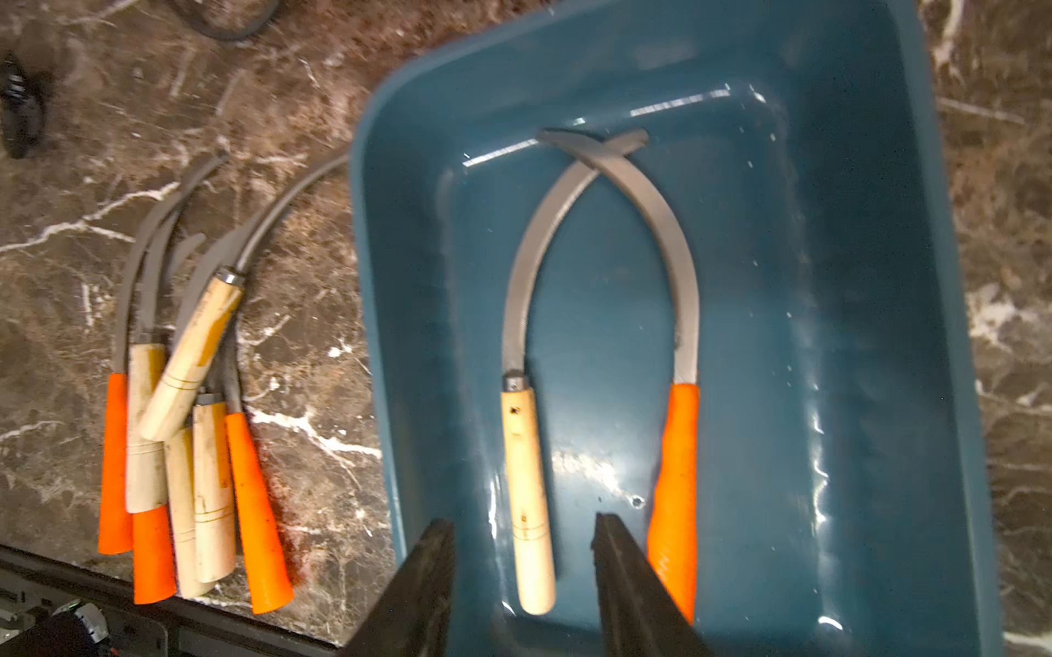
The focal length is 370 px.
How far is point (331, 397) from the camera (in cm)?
28.8
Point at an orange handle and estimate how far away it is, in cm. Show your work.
Pixel: (674, 523)
Opposite edges: (653, 503), (696, 503)
Size in pixels = 696 - 653 = 43 px
Real size: about 2.3 cm
Distance = focal length * real size / size in pixels = 370 * 2.3 / 43 = 19.8 cm
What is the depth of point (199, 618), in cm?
32.6
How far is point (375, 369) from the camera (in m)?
0.192
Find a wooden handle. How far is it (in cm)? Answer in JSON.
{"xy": [531, 530], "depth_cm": 21.9}
